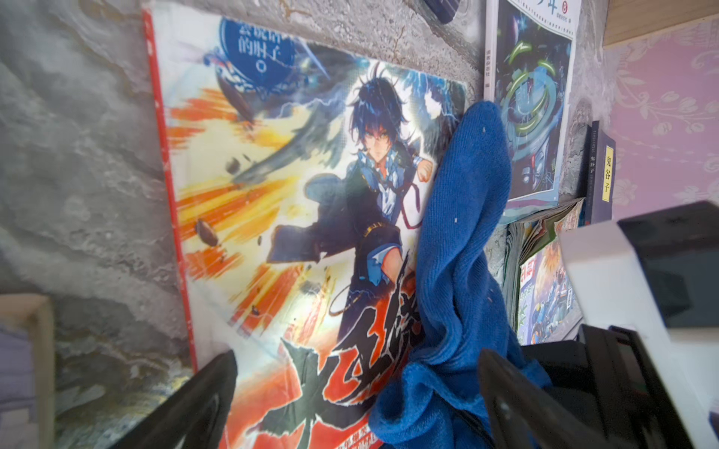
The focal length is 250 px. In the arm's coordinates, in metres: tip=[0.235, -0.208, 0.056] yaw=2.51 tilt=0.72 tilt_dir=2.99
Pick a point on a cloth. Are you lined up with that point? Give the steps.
Cloth: at (463, 312)
Where the gripper would land, going straight down: (315, 324)
Gap right in the image ≈ 0.080 m
Gap up in the image ≈ -0.008 m (as if seen from straight overhead; perspective puts the point's pixel above the landing spot)
Image right, in the arm's axes = (cos(yaw), sin(yaw)) = (cos(2.51), sin(2.51)) = (-0.807, 0.590)
Image up, in the arm's axes = (-sin(yaw), cos(yaw)) = (-0.590, -0.807)
Move = gap right * image right + gap up * image up = 0.080 * (-0.807, 0.590) + (-0.008) * (-0.590, -0.807) = (-0.060, 0.054) m
Goal = tip + move = (0.235, -0.208) + (-0.060, 0.054) = (0.175, -0.154) m
Length of the move = sqrt((-0.060)^2 + 0.054^2) = 0.081 m
Lined up (within 0.02 m)? 0.081 >= 0.02, so no
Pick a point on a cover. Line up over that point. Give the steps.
Cover: at (305, 134)
Where the gripper would land, going straight down: (315, 324)
Gap right in the image ≈ -0.002 m
Gap up in the image ≈ 0.081 m
Image right, in the arm's axes = (cos(yaw), sin(yaw)) = (cos(2.51), sin(2.51)) = (-0.807, 0.590)
Image up, in the arm's axes = (-sin(yaw), cos(yaw)) = (-0.590, -0.807)
Move = gap right * image right + gap up * image up = -0.002 * (-0.807, 0.590) + 0.081 * (-0.590, -0.807) = (-0.046, -0.067) m
Goal = tip + move = (0.235, -0.208) + (-0.046, -0.067) = (0.189, -0.275) m
Length of the move = sqrt((-0.046)^2 + (-0.067)^2) = 0.081 m
Lined up already (within 0.02 m)? 0.081 >= 0.02, so no
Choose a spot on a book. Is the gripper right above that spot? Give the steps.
Book: at (530, 28)
Where the gripper would land, going straight down: (315, 324)
Gap right in the image ≈ 0.235 m
Gap up in the image ≈ 0.192 m
Image right, in the arm's axes = (cos(yaw), sin(yaw)) = (cos(2.51), sin(2.51)) = (-0.807, 0.590)
Image up, in the arm's axes = (-sin(yaw), cos(yaw)) = (-0.590, -0.807)
Move = gap right * image right + gap up * image up = 0.235 * (-0.807, 0.590) + 0.192 * (-0.590, -0.807) = (-0.303, -0.016) m
Goal = tip + move = (0.235, -0.208) + (-0.303, -0.016) = (-0.068, -0.224) m
Length of the move = sqrt((-0.303)^2 + (-0.016)^2) = 0.303 m
Lined up (within 0.02 m)? 0.303 >= 0.02, so no
